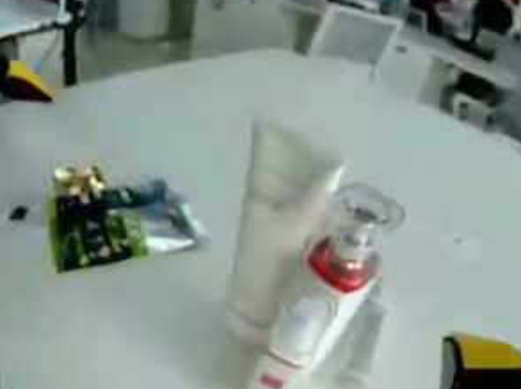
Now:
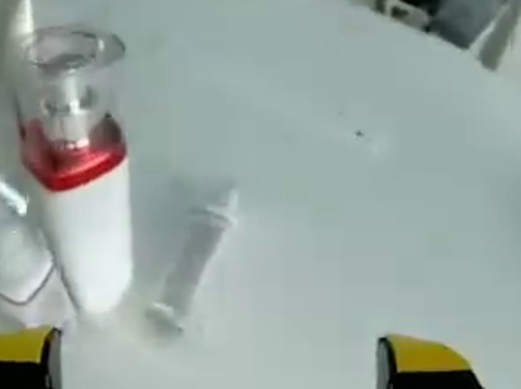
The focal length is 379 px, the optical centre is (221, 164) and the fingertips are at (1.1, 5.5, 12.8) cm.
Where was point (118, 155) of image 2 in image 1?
[372, 271]
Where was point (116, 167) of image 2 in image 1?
[369, 281]
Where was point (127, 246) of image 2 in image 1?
[342, 329]
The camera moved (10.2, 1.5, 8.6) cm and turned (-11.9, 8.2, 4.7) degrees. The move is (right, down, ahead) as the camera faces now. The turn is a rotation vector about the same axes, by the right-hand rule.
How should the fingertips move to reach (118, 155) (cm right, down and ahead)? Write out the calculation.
In image 1: (372, 271)
Lens distortion: too large to triangulate
Depth by eye ≈ 14.3 cm
Right of the camera = (x − centre x) × depth / focal length = (118 − 221) × 14.3 / 379 = -3.9 cm
Down from the camera = (y − centre y) × depth / focal length = (155 − 164) × 14.3 / 379 = -0.3 cm
Offset = (right, down, depth) − fingertips = (-3.9, -0.3, 14.3) − (1.1, 5.5, 12.8) = (-5.0, -5.8, 1.5) cm
Between the fingers? no
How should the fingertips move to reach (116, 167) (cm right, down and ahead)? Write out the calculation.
In image 1: (369, 281)
Lens distortion: too large to triangulate
Depth by eye ≈ 14.3 cm
Right of the camera = (x − centre x) × depth / focal length = (116 − 221) × 14.3 / 379 = -4.0 cm
Down from the camera = (y − centre y) × depth / focal length = (167 − 164) × 14.3 / 379 = 0.1 cm
Offset = (right, down, depth) − fingertips = (-4.0, 0.1, 14.3) − (1.1, 5.5, 12.8) = (-5.1, -5.4, 1.5) cm
Between the fingers? no
